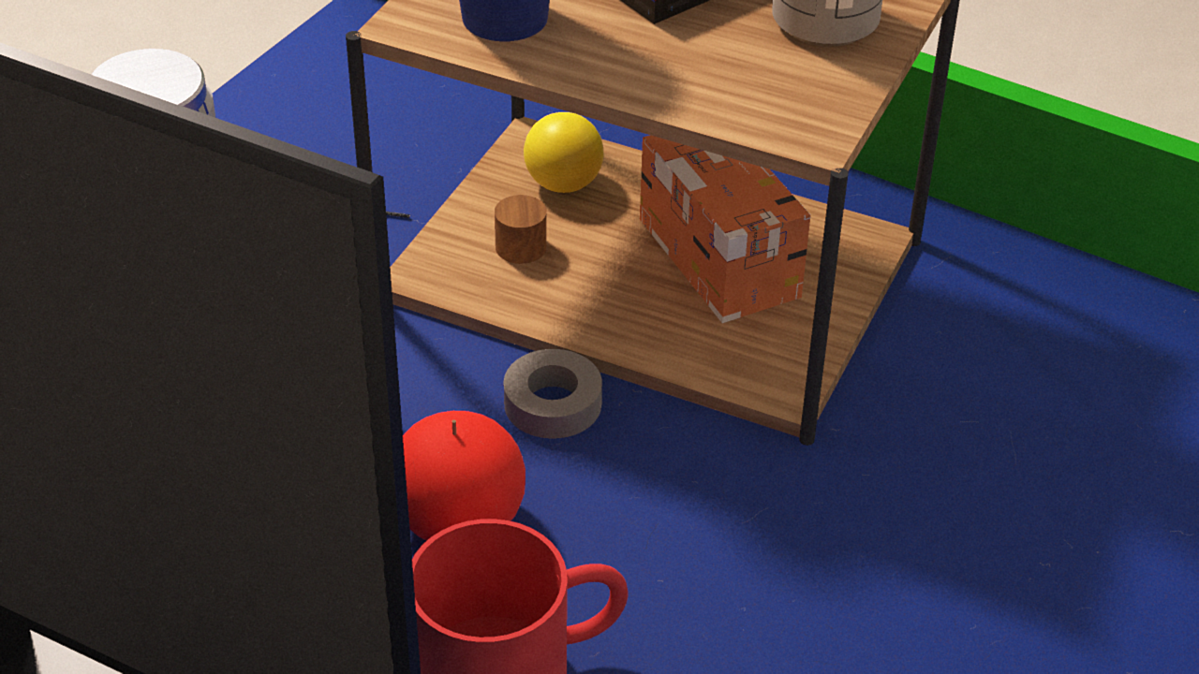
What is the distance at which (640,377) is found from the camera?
4.155 feet

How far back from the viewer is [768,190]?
1287 millimetres

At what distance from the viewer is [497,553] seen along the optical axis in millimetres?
1085

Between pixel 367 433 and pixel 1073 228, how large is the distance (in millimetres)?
744

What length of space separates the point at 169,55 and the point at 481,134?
0.24 m

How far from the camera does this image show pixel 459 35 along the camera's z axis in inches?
46.78

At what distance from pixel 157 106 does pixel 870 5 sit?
1.867 ft

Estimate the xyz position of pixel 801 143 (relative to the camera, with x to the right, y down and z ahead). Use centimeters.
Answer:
(11.4, -11.0, 111.3)

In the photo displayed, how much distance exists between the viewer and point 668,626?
1.12 meters

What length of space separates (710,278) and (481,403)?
0.572ft

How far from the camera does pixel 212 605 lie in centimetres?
91.0

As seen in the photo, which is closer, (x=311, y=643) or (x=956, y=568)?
(x=311, y=643)

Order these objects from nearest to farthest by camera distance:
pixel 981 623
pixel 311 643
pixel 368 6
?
1. pixel 311 643
2. pixel 981 623
3. pixel 368 6

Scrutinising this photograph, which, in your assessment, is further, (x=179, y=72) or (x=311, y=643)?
(x=179, y=72)

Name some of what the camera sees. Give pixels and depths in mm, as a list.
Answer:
- box (724, 227): 1259 mm

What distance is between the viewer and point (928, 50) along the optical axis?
3.13 meters

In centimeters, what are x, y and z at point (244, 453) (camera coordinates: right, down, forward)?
(-14.8, 4.9, 81.9)

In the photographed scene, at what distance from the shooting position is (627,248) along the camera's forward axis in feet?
4.45
